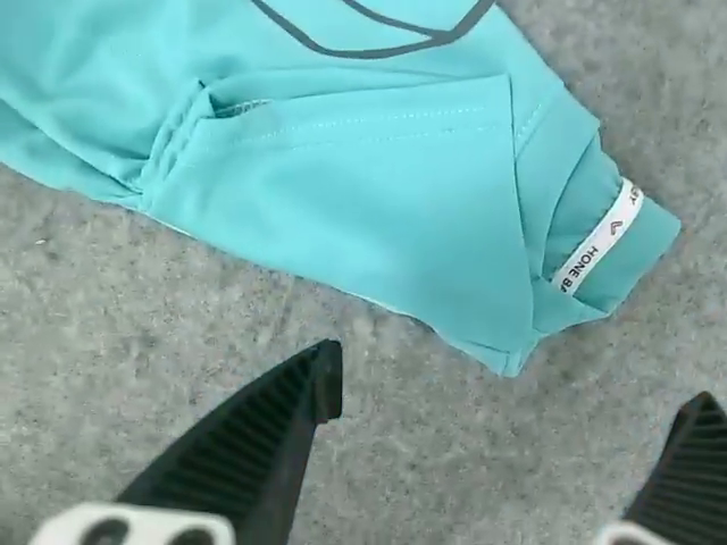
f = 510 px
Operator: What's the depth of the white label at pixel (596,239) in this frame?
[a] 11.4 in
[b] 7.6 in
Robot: b
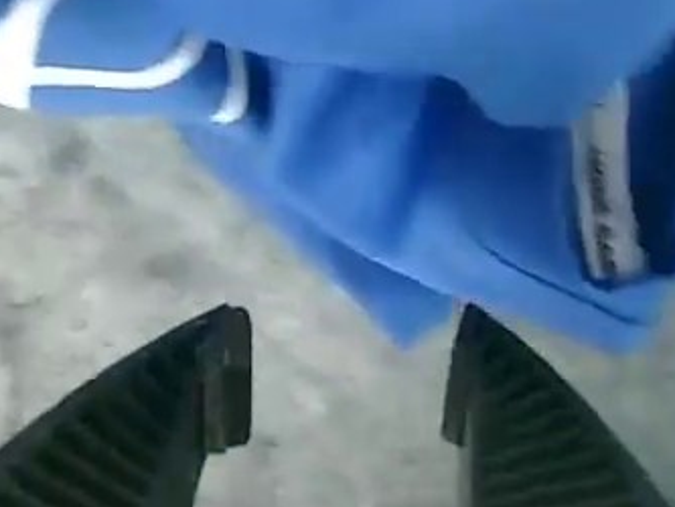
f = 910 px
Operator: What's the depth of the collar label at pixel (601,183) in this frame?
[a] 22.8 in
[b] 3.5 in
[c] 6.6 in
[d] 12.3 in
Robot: c
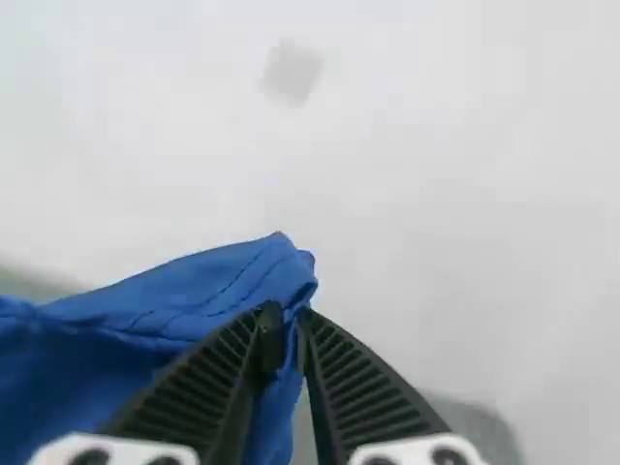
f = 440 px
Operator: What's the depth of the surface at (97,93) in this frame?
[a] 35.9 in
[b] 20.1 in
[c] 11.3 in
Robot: b
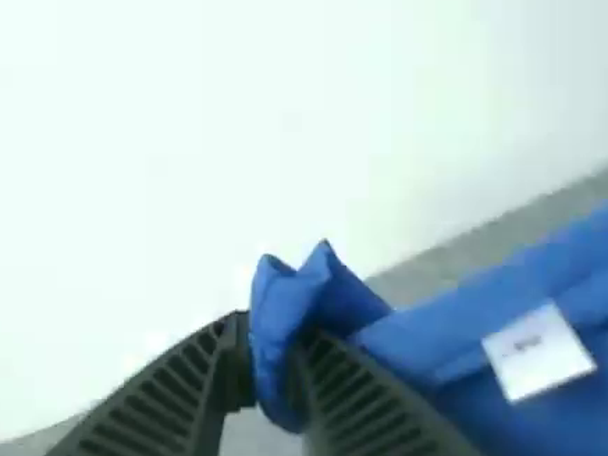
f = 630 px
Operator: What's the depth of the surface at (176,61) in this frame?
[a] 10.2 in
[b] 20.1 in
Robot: b
